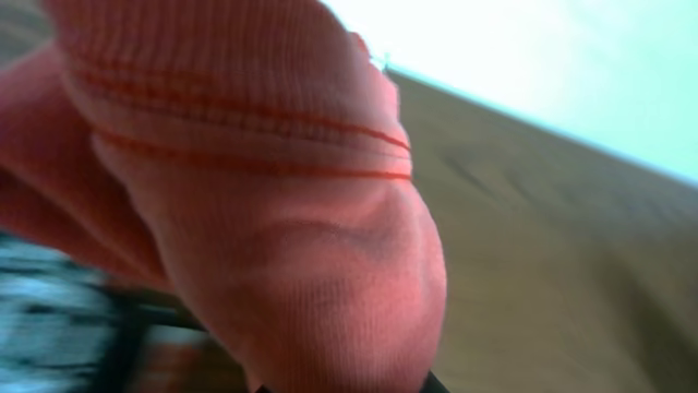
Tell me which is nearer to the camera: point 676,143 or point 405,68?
point 405,68

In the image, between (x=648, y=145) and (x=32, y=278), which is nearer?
(x=32, y=278)

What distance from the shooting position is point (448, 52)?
1.212 feet

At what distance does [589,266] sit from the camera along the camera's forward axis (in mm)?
441

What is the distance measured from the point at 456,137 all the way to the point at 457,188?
0.07 metres

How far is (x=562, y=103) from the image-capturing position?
0.44 meters

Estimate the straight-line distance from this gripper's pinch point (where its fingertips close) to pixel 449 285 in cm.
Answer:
25.4

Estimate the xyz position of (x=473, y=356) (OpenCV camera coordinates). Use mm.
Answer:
(108, 140, 311)

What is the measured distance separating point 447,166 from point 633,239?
1.151 ft

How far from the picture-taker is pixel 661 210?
0.60 meters

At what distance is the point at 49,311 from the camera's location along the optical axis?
184 mm

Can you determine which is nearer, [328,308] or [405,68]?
[328,308]

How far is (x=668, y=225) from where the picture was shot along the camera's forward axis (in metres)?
0.59

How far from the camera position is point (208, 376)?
0.21 meters

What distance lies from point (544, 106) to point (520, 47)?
11.9cm

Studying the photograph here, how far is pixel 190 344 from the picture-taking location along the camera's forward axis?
0.21 meters

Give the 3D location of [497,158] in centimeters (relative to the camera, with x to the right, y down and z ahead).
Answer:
(17.9, -4.7, 43.3)

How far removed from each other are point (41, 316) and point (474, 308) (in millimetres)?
317

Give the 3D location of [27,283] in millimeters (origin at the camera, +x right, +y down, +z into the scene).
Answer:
(-171, 45, 185)

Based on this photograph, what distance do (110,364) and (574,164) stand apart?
57.9cm

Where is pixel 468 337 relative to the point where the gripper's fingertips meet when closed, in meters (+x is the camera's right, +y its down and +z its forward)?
(0.105, 0.092, 0.220)

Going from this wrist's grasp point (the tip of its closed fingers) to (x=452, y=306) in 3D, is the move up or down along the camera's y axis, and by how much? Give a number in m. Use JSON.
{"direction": "down", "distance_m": 0.065}

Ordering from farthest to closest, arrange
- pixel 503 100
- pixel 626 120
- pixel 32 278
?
pixel 626 120
pixel 503 100
pixel 32 278

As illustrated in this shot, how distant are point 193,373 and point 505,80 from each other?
0.41 meters

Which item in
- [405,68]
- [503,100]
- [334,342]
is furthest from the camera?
[503,100]

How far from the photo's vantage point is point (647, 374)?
1.362 ft

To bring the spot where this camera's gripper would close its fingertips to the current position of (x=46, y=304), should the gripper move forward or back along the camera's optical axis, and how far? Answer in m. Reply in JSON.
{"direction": "forward", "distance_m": 0.089}
